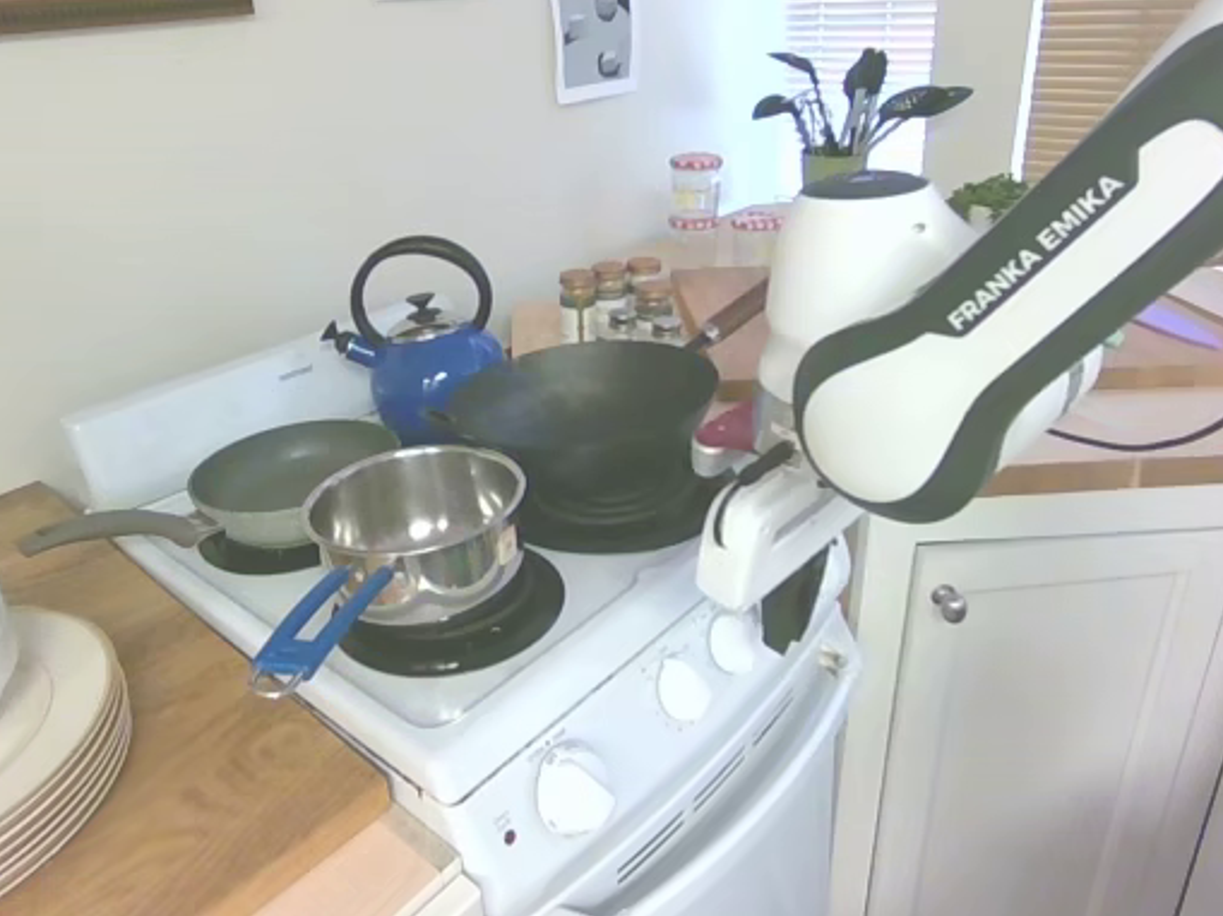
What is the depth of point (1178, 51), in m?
0.336
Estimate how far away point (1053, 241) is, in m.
0.363
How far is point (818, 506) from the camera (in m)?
0.610
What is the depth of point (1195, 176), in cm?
33.0
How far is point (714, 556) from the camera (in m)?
0.577
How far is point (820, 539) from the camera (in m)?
0.625
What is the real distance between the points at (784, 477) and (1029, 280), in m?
0.234
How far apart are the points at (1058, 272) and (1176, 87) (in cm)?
7.3
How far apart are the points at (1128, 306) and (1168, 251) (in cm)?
2.5
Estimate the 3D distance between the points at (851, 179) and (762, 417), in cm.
15.2
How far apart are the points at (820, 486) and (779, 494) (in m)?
0.041
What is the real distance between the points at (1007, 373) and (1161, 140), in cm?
10.1
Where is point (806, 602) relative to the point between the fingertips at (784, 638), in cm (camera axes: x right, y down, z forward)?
0.8, -3.3, -2.6
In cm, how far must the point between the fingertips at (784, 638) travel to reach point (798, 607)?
4.5
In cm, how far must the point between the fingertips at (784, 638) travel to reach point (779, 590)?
6.0
